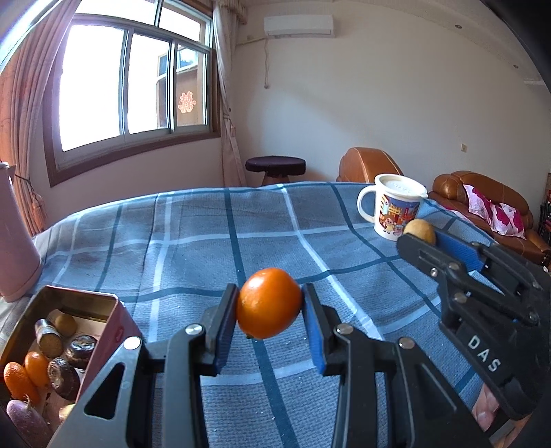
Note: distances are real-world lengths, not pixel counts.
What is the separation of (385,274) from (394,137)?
2.388 meters

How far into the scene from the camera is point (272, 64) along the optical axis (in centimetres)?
183.2

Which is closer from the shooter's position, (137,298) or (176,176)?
(137,298)

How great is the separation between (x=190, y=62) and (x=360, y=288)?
92.51 inches

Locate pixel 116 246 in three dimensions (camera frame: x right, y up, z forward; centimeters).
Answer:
(-24.4, -1.8, 27.1)

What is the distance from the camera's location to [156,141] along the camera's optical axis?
4.172 feet

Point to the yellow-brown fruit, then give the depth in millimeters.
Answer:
(419,231), 115 millimeters

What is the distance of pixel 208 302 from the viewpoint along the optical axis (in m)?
0.210

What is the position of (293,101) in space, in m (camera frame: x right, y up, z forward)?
(0.272, 1.516, 2.014)

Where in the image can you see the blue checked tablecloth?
(193, 241)

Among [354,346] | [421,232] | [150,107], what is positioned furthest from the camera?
[150,107]

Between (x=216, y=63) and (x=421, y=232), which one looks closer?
(x=421, y=232)

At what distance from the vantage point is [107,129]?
92.2cm

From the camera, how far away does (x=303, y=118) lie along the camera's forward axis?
208.6 centimetres

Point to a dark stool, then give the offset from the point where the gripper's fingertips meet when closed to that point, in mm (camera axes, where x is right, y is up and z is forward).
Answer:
(275, 166), offset (58, 682, 1760)

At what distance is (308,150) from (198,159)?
1.215m

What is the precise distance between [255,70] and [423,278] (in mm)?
2631

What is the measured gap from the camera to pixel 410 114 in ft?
5.583

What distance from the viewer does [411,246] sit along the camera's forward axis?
4.48 inches

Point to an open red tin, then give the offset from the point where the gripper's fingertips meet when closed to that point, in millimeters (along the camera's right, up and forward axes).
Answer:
(113, 327), offset (-128, -40, -5)

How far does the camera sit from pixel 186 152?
5.381 feet

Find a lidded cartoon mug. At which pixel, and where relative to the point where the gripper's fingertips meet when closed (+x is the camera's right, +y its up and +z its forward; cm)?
(395, 206), offset (20.3, 8.1, 16.2)
